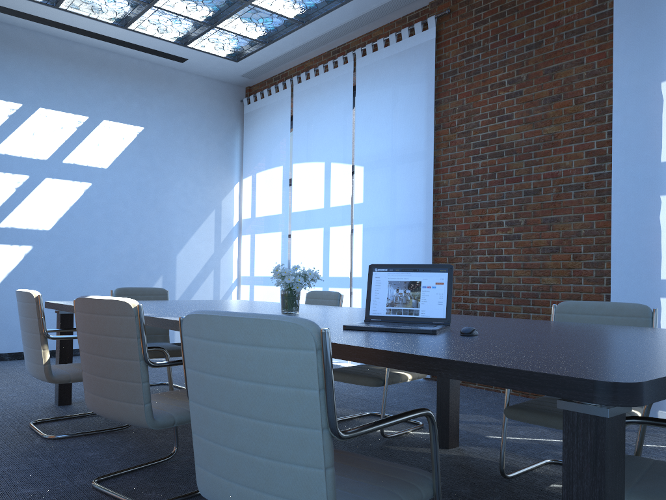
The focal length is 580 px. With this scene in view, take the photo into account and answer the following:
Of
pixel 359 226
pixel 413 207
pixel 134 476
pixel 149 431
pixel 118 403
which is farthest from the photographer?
pixel 359 226

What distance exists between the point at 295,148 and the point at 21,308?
4787mm

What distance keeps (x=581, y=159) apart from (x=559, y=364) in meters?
3.90

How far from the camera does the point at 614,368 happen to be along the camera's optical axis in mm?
1381

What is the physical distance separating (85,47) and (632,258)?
6857mm

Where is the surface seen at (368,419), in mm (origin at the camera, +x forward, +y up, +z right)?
(4233, -1075, 260)

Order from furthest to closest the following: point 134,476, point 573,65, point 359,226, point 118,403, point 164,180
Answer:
point 164,180 → point 359,226 → point 573,65 → point 134,476 → point 118,403

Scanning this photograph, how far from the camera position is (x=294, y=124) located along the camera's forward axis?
7.83 metres

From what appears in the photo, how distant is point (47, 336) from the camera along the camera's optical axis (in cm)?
350

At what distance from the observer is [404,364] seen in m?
1.62

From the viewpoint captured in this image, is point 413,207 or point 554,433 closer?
point 554,433

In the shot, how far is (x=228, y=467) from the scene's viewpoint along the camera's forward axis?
1557mm

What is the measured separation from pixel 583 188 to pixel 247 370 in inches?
164

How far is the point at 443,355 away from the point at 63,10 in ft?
22.2

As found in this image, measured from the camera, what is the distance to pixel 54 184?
23.6 ft

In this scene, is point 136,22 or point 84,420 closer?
point 84,420

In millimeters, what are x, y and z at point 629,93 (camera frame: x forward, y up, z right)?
(4468, 1391, 2302)

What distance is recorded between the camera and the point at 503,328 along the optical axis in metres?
2.59

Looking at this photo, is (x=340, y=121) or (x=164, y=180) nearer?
(x=340, y=121)

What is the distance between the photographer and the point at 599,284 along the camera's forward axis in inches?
185

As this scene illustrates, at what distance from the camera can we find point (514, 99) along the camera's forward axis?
5327mm

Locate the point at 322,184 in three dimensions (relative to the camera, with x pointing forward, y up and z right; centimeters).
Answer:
(733, 112, -13)

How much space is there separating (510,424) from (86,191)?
19.5ft
